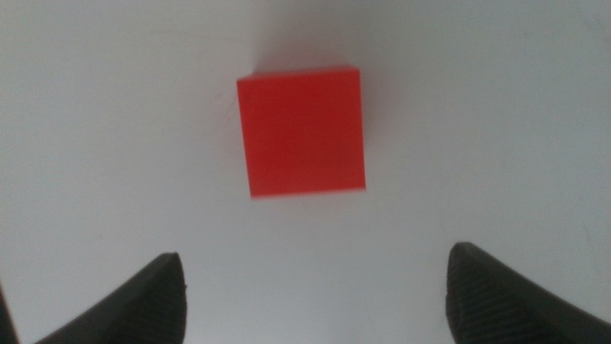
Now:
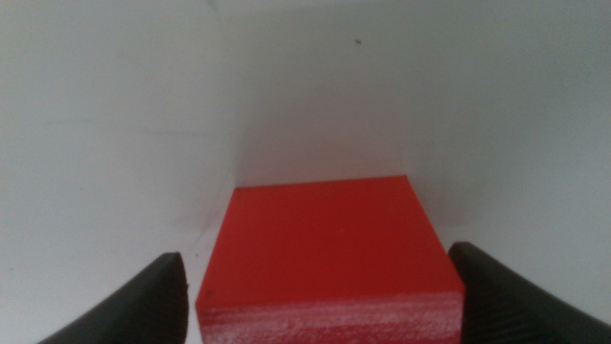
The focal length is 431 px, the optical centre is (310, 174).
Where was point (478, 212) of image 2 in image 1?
[401, 105]
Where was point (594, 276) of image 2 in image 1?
[477, 149]
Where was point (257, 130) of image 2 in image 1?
[271, 53]
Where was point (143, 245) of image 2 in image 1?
[202, 127]
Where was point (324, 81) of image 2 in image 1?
[308, 24]
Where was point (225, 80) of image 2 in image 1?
[254, 23]
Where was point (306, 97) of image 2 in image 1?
[299, 33]
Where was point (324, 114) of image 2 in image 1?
[309, 43]
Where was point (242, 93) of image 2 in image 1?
[263, 30]
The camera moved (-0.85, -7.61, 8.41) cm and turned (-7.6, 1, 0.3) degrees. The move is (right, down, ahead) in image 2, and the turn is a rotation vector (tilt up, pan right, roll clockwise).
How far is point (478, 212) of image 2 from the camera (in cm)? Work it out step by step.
Match in image 1: (401, 105)
Lens distortion: small
With the camera's turn undone = (401, 105) rotated by (7.6, -1, -0.3) degrees = (395, 45)
Parallax in y = 45 - 212 = -167 px
Pixels from centre = 45 - 174 = -129 px
Depth = (focal length * move down - pixels from centre * move ahead) / parallax = (431 * (-7.61) - (-129) * 8.41) / (-167) = (-3279.91 - (-1084.89)) / (-167) = -2195.02 / (-167) = 13.1 cm
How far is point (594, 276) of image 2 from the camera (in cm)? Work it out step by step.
Match in image 1: (477, 149)
Lens distortion: small
With the camera's turn undone = (477, 149) rotated by (7.6, -1, -0.3) degrees = (471, 90)
Parallax in y = 90 - 276 = -186 px
Pixels from centre = 90 - 174 = -84 px
Depth = (focal length * move down - pixels from centre * move ahead) / parallax = (431 * (-7.61) - (-84) * 8.41) / (-186) = (-3279.91 - (-706.44)) / (-186) = -2573.47 / (-186) = 13.8 cm
